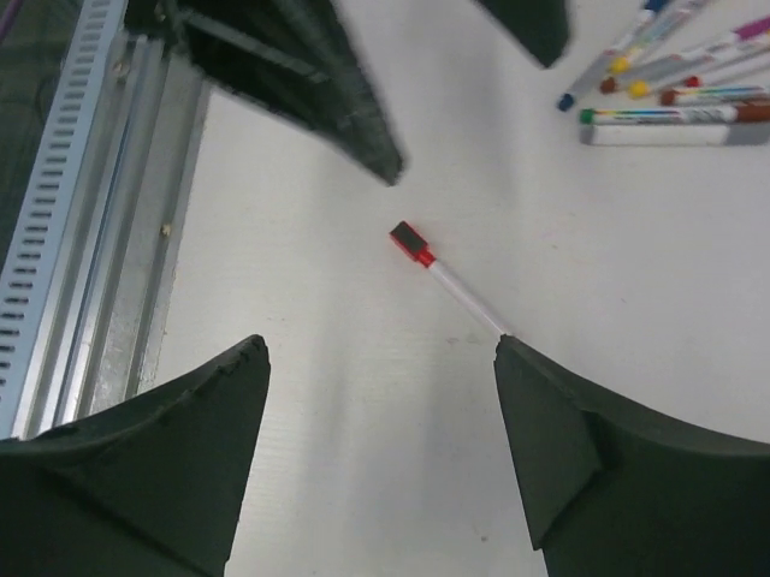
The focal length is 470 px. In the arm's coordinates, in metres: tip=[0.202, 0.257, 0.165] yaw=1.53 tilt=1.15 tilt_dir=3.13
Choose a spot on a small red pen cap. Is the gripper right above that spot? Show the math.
Small red pen cap: at (404, 235)
Going straight down, the gripper lands at: (402, 383)
Offset right in the picture ≈ 0.003 m
Offset up in the picture ≈ 0.092 m
Picture right, in the arm's axes = (cos(yaw), sin(yaw)) = (cos(1.53), sin(1.53)) = (0.041, 0.999)
Picture up, in the arm's axes = (-sin(yaw), cos(yaw)) = (-0.999, 0.041)
Move = offset right × picture right + offset up × picture up = 0.003 × (0.041, 0.999) + 0.092 × (-0.999, 0.041) = (-0.092, 0.007) m
Goal = tip + move = (0.202, 0.257) + (-0.092, 0.007) = (0.110, 0.264) m
Length of the move = √((-0.092)² + 0.007²) = 0.092 m
Lined up (within 0.02 m)? 0.092 ≥ 0.02, so no
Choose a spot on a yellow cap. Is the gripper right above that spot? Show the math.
Yellow cap: at (638, 90)
Going straight down, the gripper lands at: (402, 383)
Offset right in the picture ≈ 0.166 m
Offset up in the picture ≈ 0.197 m
Picture right, in the arm's axes = (cos(yaw), sin(yaw)) = (cos(1.53), sin(1.53)) = (0.041, 0.999)
Picture up, in the arm's axes = (-sin(yaw), cos(yaw)) = (-0.999, 0.041)
Move = offset right × picture right + offset up × picture up = 0.166 × (0.041, 0.999) + 0.197 × (-0.999, 0.041) = (-0.190, 0.174) m
Goal = tip + move = (0.202, 0.257) + (-0.190, 0.174) = (0.012, 0.431) m
Length of the move = √((-0.190)² + 0.174²) = 0.258 m
Lined up (within 0.02 m)? 0.258 ≥ 0.02, so no
